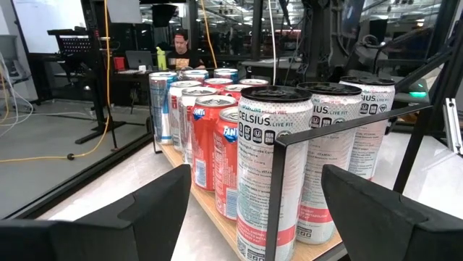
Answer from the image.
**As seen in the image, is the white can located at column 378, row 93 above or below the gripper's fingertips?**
above

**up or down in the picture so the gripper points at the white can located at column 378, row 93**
up

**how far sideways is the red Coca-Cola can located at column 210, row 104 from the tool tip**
3.9 cm to the left

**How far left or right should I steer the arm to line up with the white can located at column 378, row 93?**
13.4 cm to the right

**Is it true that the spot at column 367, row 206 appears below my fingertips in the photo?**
yes

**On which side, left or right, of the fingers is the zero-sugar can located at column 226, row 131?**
left

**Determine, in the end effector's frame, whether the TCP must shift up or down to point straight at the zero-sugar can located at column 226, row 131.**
down

